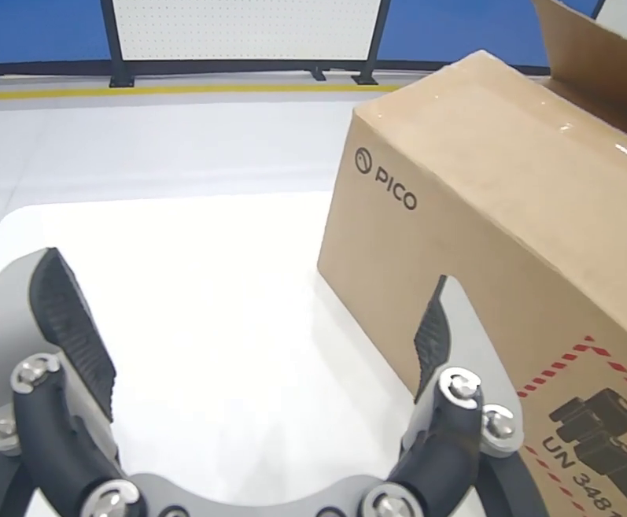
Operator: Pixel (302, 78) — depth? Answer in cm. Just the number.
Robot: 240.1
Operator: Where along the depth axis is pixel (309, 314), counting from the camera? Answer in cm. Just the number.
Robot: 34.5
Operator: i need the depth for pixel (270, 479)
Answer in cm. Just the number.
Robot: 24.6
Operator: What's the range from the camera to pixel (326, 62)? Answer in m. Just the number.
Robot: 2.359
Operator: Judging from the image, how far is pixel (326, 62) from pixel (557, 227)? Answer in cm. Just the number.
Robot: 247.7
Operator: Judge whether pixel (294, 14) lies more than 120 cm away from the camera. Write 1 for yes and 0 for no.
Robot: 1
